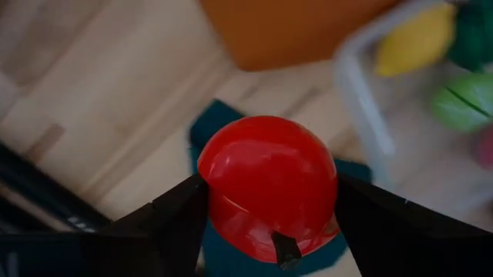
If the gripper always grabs whichever remaining object is closest to the camera, would it grab the yellow lemon later than the red toy fruit located at <267, 168>?

yes

Should a rope on the yellow lemon be pulled rightwards to centre it in the frame?

no

With x increasing rightward, is the step dx from the image centre to the yellow lemon positive?

yes

Ranked by vertical place in the image, with rank 1 nearest the top edge, which of the red toy fruit located at <267, 168> or the yellow lemon has the lower-numbered rank?

the yellow lemon

Does a band rising from the image's bottom edge touch the red toy fruit located at <267, 168> before it touches the yellow lemon?

yes

